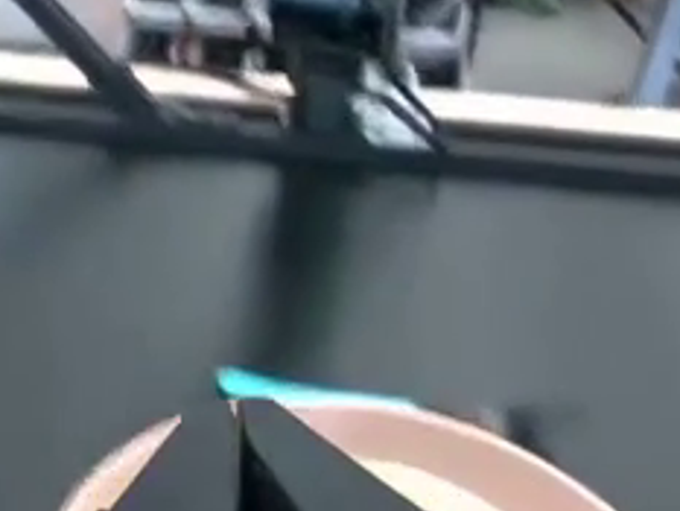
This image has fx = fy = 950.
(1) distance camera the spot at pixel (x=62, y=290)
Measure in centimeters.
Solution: Roughly 52.5 centimeters.
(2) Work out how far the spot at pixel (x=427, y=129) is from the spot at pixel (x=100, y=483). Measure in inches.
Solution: Straight line: 18.6 inches.
